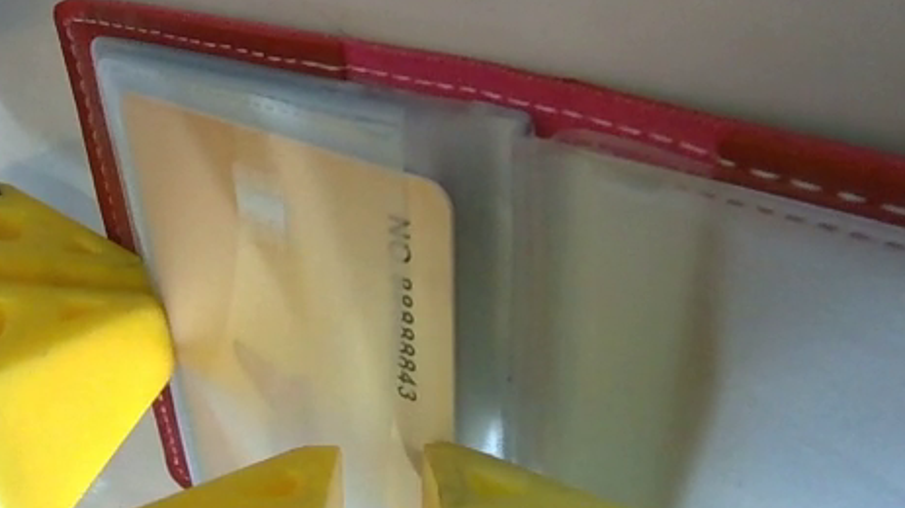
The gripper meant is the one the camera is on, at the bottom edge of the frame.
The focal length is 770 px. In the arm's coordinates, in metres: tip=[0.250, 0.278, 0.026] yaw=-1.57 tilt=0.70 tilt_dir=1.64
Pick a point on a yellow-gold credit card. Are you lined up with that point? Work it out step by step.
Yellow-gold credit card: at (280, 270)
Spot straight below the gripper: (405, 464)
Gap right in the picture ≈ -0.021 m
Gap up in the picture ≈ 0.020 m
Picture right, in the arm's axes = (cos(yaw), sin(yaw)) = (cos(-1.57), sin(-1.57)) = (0.001, -1.000)
Picture up, in the arm's axes = (-sin(yaw), cos(yaw)) = (1.000, 0.001)
Move = gap right × picture right + gap up × picture up = -0.021 × (0.001, -1.000) + 0.020 × (1.000, 0.001) = (0.020, 0.021) m
New position = tip + move = (0.250, 0.278) + (0.020, 0.021) = (0.270, 0.299) m
Distance to move = √(0.020² + 0.021²) = 0.029 m
Lined up (within 0.02 m)? 0.029 ≥ 0.02, so no
